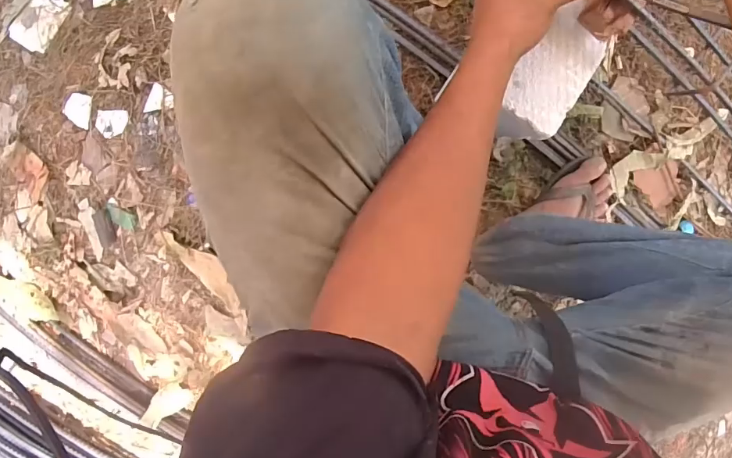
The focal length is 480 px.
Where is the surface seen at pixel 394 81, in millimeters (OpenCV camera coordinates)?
(15, -99, 314)

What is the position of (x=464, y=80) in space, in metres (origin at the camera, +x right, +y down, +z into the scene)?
(0.069, -0.111, 0.341)

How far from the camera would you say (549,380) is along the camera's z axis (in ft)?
1.264

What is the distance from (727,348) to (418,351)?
30.6cm

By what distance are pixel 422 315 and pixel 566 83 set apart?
0.325m

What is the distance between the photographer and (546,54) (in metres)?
0.450

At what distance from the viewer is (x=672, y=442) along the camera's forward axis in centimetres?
80.8

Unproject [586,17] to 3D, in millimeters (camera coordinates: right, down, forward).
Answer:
(207, -220, 416)

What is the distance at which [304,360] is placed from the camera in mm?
219

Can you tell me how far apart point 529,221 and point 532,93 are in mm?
213

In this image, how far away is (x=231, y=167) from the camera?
0.855 feet

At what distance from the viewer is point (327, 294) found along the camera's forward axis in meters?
0.287

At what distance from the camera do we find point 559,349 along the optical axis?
0.392m

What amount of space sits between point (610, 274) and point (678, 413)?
0.628 ft

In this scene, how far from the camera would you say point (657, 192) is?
2.308 ft

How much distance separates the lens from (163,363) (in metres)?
0.701

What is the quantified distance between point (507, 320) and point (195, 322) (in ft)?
1.604

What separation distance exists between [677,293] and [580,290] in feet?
0.500
